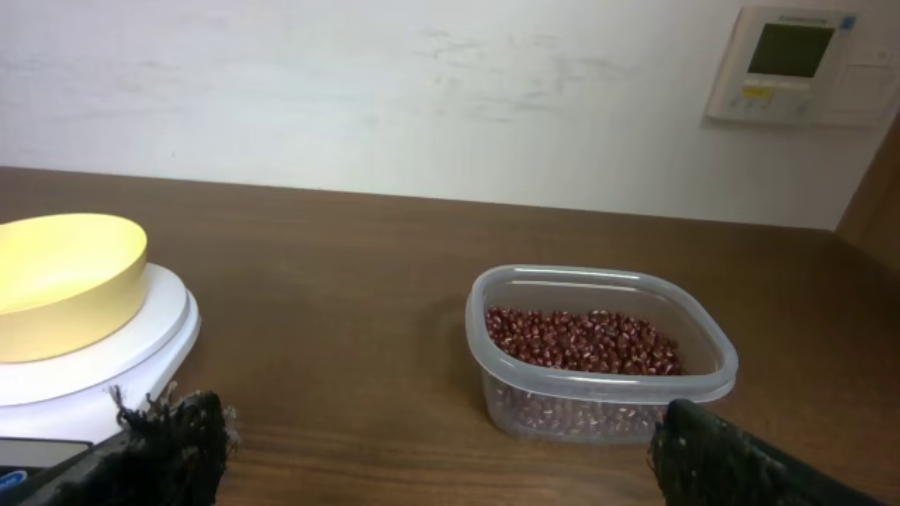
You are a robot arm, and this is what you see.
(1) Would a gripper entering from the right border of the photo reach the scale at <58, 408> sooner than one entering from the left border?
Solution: No
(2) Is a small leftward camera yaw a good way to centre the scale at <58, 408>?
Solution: Yes
